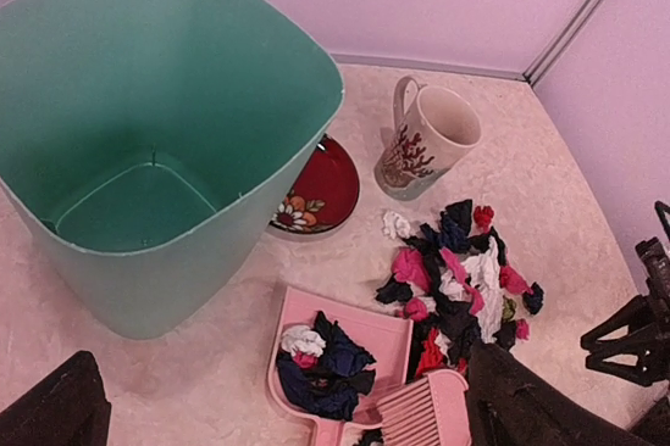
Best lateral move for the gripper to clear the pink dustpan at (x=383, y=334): left.
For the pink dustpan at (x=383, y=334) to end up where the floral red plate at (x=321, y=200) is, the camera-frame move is 6.0 centimeters to the left, 13.7 centimeters up and 9.3 centimeters forward.
